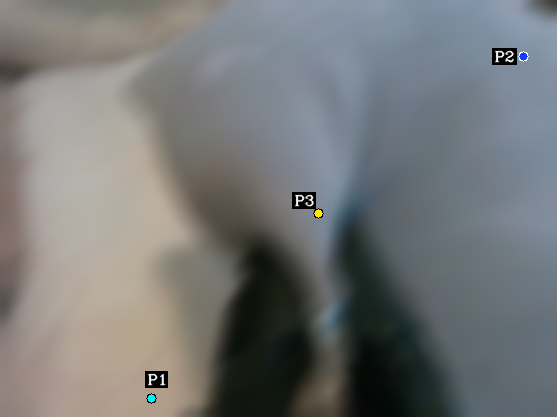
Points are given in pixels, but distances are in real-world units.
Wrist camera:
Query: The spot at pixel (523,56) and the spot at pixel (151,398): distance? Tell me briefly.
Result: About 314 millimeters, straight-line.
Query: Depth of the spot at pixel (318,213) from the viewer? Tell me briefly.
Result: Somewhere near 69 millimeters.
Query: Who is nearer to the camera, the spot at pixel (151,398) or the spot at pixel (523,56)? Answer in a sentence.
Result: Pretty sure it's the spot at pixel (523,56).
